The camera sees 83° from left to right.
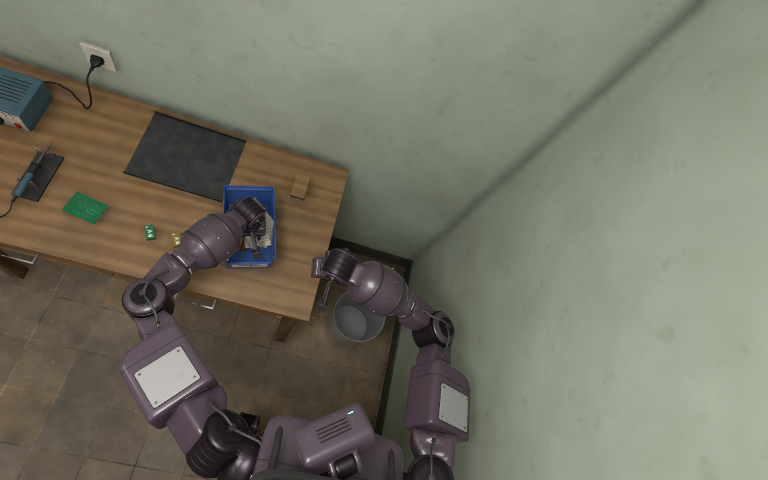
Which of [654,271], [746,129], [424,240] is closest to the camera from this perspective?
[746,129]

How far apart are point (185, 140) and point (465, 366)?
1186 millimetres

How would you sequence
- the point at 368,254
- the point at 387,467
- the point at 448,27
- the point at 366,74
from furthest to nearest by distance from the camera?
the point at 368,254, the point at 366,74, the point at 448,27, the point at 387,467

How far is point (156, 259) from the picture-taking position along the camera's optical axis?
132.0 centimetres

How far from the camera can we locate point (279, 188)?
1.513 m

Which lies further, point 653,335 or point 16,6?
point 16,6

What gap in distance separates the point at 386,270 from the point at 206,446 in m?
0.544

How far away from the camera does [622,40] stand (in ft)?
3.127

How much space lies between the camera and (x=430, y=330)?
1.169 m

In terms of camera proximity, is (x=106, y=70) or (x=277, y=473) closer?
(x=277, y=473)

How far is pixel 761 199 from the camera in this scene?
0.620 meters

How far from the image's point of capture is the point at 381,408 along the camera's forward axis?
6.764 feet

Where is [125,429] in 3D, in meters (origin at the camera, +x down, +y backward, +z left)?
(0.779, -1.795, 1.063)

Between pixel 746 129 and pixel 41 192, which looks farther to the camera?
pixel 41 192

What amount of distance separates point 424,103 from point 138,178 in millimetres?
929

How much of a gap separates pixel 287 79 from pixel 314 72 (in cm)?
9.7

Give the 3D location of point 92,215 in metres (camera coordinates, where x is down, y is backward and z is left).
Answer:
(-0.073, -1.303, 0.870)

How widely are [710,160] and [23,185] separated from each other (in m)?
1.651

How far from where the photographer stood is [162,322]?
100.0 centimetres

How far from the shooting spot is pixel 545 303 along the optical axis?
3.447 feet

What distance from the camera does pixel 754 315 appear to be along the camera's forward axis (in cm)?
58.3

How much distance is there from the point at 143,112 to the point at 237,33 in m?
0.548

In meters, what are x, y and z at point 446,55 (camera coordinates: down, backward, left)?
(-0.456, -1.080, -0.155)
